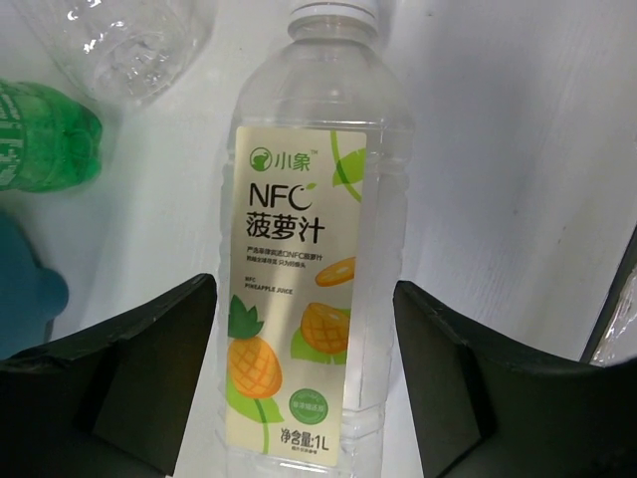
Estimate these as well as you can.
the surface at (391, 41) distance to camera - 8 inches.
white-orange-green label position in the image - (309, 249)
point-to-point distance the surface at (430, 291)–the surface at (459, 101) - 4 inches.
